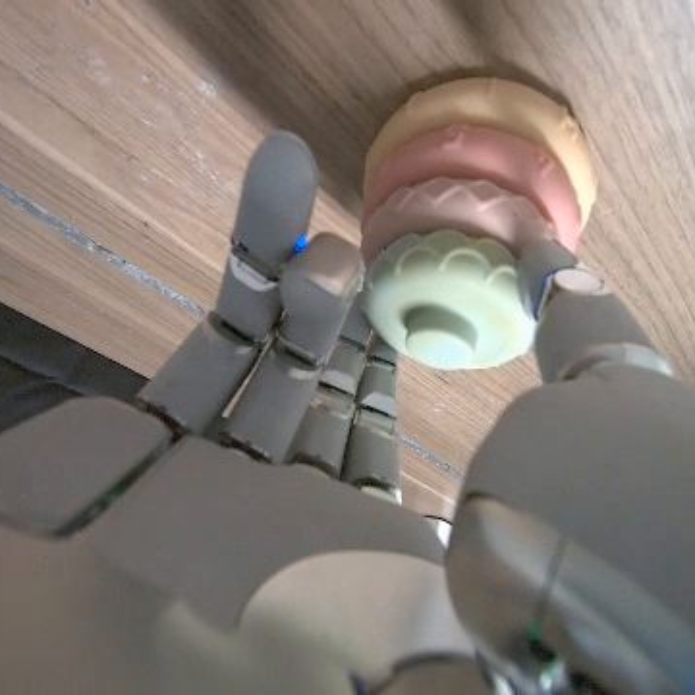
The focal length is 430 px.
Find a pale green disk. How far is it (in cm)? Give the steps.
Position in the image: (450, 307)
Endpoints: (449, 230), (449, 369)
Apparent size = 369 - 230 = 139 px
Real size ≈ 4.3 cm
Depth = focal length × real size / apparent size = 430 × 4.3 / 139 = 13.3 cm
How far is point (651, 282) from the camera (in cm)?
20.3
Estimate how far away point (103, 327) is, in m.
0.45
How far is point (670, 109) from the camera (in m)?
0.14
